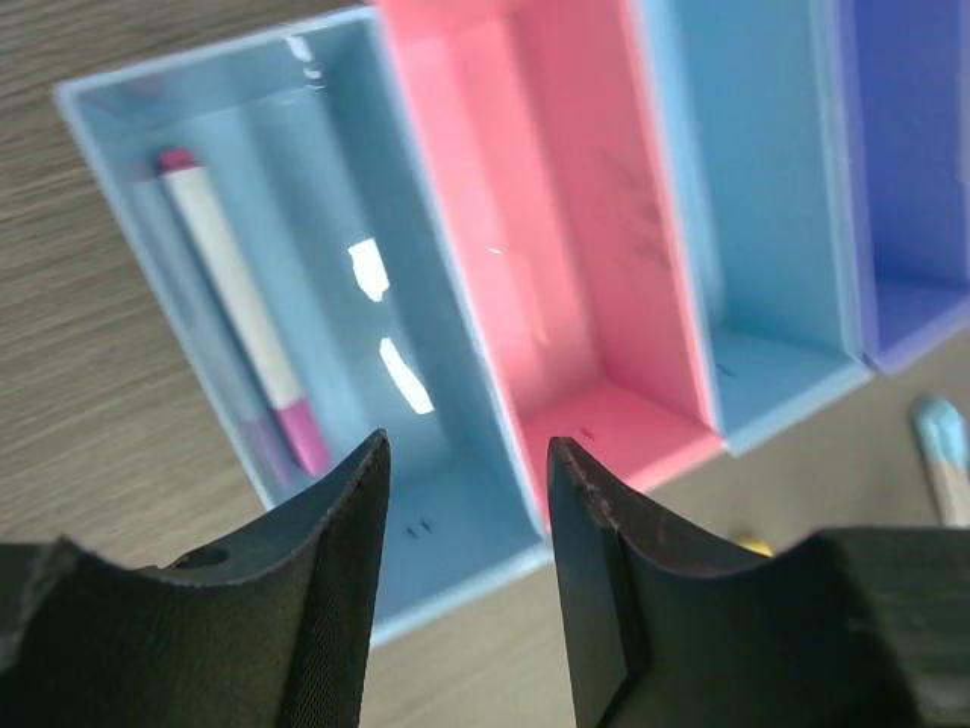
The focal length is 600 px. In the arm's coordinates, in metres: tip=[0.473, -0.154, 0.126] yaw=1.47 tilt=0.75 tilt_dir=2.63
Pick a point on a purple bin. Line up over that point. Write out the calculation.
Purple bin: at (910, 153)
Going straight down, the gripper lands at: (388, 366)
Offset right in the image ~ 0.220 m
Offset up in the image ~ 0.089 m
Image right, in the arm's axes = (cos(yaw), sin(yaw)) = (cos(1.47), sin(1.47)) = (0.101, 0.995)
Image up, in the arm's axes = (-sin(yaw), cos(yaw)) = (-0.995, 0.101)
Move = offset right * image right + offset up * image up = 0.220 * (0.101, 0.995) + 0.089 * (-0.995, 0.101) = (-0.066, 0.228) m
Goal = tip + move = (0.473, -0.154) + (-0.066, 0.228) = (0.407, 0.074) m
Length of the move = sqrt((-0.066)**2 + 0.228**2) = 0.237 m
Lined up already (within 0.02 m)? 0.237 >= 0.02, so no
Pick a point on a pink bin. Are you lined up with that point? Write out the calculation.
Pink bin: at (546, 228)
Going straight down, the gripper lands at: (388, 366)
Offset right in the image ~ 0.069 m
Offset up in the image ~ 0.055 m
Image right, in the arm's axes = (cos(yaw), sin(yaw)) = (cos(1.47), sin(1.47)) = (0.101, 0.995)
Image up, in the arm's axes = (-sin(yaw), cos(yaw)) = (-0.995, 0.101)
Move = offset right * image right + offset up * image up = 0.069 * (0.101, 0.995) + 0.055 * (-0.995, 0.101) = (-0.048, 0.074) m
Goal = tip + move = (0.473, -0.154) + (-0.048, 0.074) = (0.425, -0.080) m
Length of the move = sqrt((-0.048)**2 + 0.074**2) = 0.088 m
Lined up (within 0.02 m)? 0.088 >= 0.02, so no
